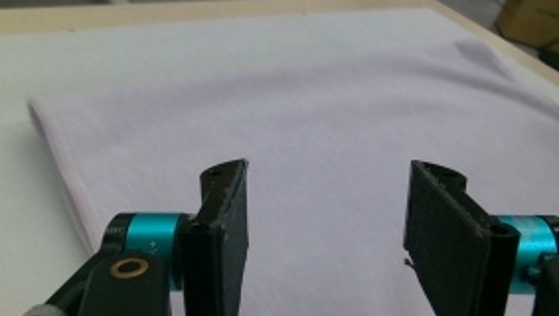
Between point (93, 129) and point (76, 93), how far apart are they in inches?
1.24

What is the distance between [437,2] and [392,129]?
1.298 ft

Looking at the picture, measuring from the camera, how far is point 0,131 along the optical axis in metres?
0.20

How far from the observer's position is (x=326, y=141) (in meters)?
0.26

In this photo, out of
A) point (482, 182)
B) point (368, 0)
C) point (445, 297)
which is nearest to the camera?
point (445, 297)

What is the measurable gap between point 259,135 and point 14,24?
199 mm

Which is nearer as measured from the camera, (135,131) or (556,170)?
(135,131)

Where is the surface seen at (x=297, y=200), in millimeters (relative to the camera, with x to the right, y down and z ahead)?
(9, 21, 212)

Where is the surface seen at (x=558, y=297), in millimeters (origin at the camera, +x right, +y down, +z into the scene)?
(41, 21, 61)

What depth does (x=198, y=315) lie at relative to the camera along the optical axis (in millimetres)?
74

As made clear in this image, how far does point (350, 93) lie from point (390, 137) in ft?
0.16

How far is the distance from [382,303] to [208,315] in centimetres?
12.3

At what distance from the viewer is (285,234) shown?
195mm

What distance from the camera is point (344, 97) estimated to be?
298 mm

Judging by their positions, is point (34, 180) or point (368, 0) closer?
point (34, 180)

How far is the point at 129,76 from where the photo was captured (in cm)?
25.8

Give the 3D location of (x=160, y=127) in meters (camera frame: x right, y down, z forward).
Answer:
(-0.063, -0.016, 0.229)

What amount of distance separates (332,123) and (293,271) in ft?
0.39

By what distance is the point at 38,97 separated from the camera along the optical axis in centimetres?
22.1

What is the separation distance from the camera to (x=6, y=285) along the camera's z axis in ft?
0.49

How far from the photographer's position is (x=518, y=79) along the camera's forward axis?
1.320 feet

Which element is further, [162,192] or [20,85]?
[20,85]

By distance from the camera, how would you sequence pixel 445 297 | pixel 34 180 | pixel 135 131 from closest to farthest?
pixel 445 297, pixel 34 180, pixel 135 131
